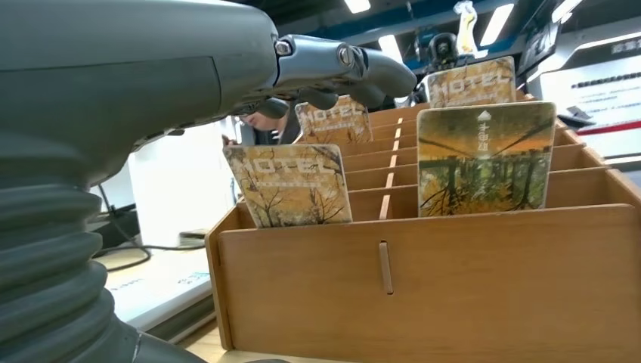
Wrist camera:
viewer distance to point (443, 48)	1816 mm.
